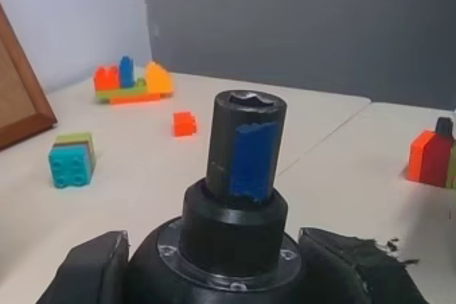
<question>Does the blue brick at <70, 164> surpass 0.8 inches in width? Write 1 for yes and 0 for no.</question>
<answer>1</answer>
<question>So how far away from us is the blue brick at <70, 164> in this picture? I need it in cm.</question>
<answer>About 45.9 centimetres</answer>
